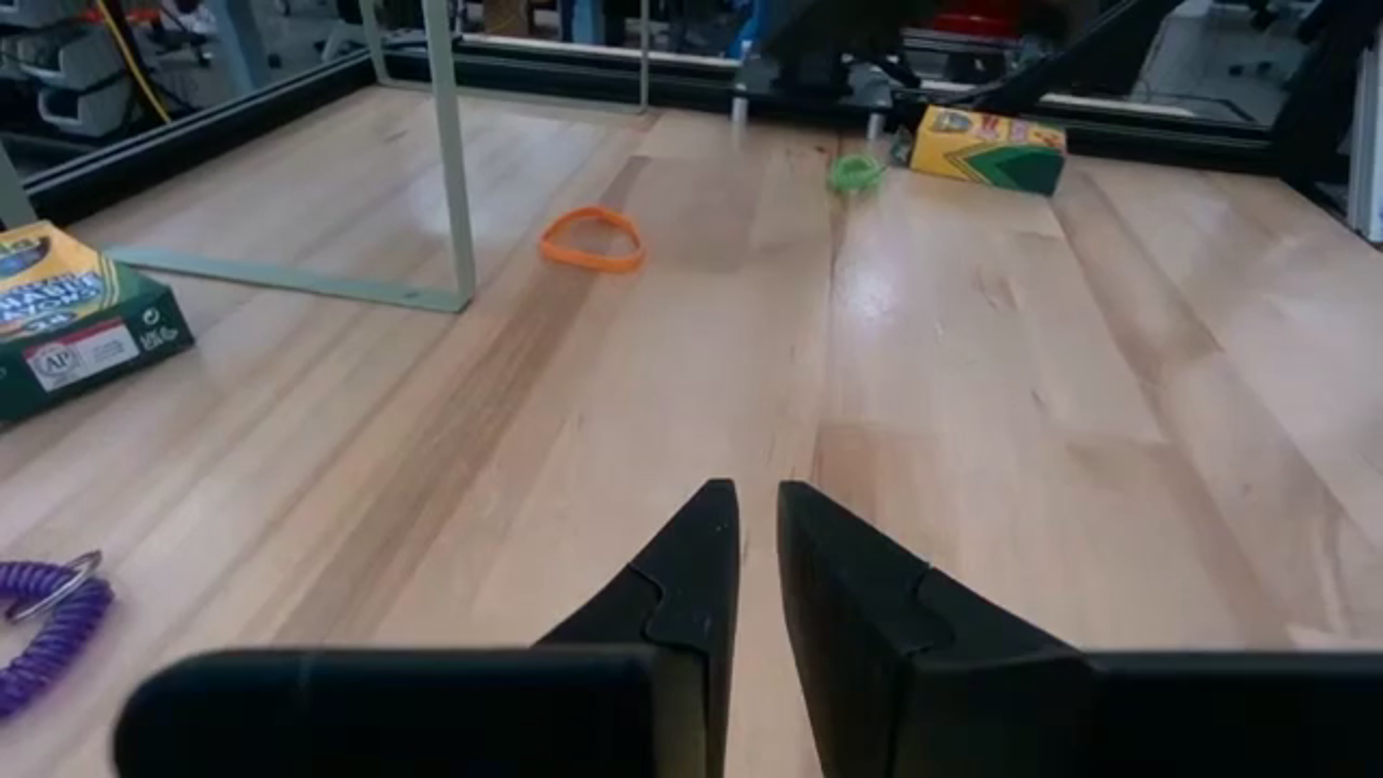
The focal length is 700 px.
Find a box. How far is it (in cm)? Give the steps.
Position in the image: (1001, 152)
Edge pixels: (917, 135), (1064, 164)
Size in the image = sqrt((1064 - 917)**2 + (164 - 135)**2) = 150 px
True size ~ 9.6 cm
Depth = focal length * true size / size in the image = 700 * 9.6 / 150 = 44.8 cm
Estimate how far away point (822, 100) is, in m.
0.538
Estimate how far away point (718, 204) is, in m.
0.424
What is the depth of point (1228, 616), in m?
0.204
